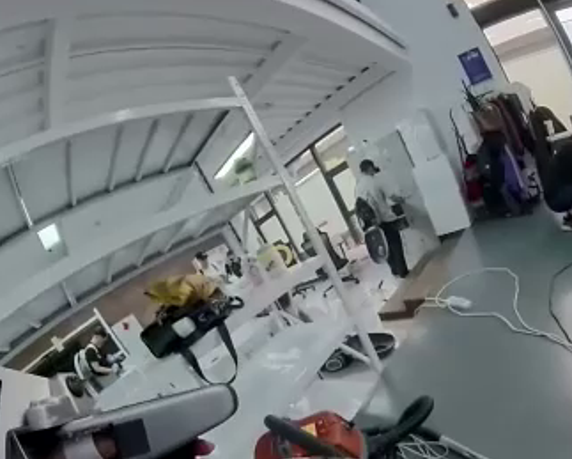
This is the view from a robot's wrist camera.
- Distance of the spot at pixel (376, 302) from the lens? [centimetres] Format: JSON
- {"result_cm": 310.0}
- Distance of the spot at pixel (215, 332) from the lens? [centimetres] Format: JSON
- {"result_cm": 85.4}
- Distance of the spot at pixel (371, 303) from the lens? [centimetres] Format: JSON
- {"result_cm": 312.9}
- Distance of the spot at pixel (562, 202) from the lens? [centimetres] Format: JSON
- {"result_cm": 162.0}
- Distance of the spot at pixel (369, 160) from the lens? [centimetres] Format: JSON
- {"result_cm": 376.5}
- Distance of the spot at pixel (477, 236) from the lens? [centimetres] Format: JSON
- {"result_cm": 259.7}
